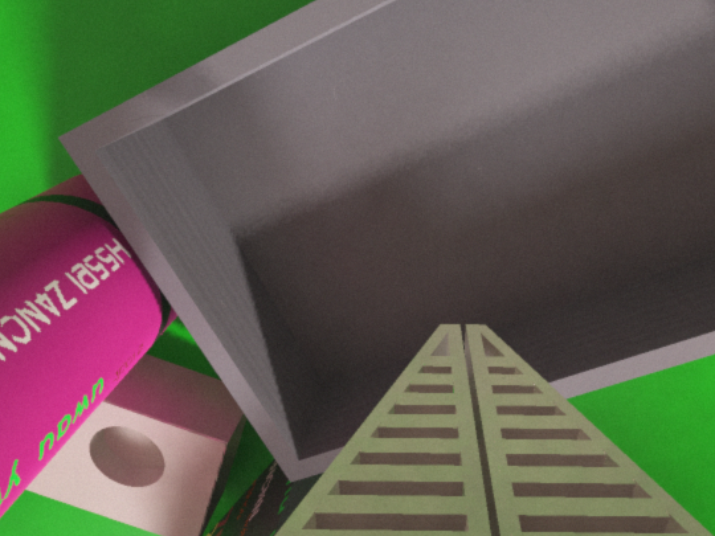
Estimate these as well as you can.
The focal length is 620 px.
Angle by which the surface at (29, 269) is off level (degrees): 90
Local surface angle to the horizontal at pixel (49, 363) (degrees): 90
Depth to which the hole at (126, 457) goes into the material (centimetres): 0.9
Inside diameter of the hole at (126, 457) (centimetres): 2.6
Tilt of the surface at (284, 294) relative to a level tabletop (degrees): 0
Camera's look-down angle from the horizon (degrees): 62
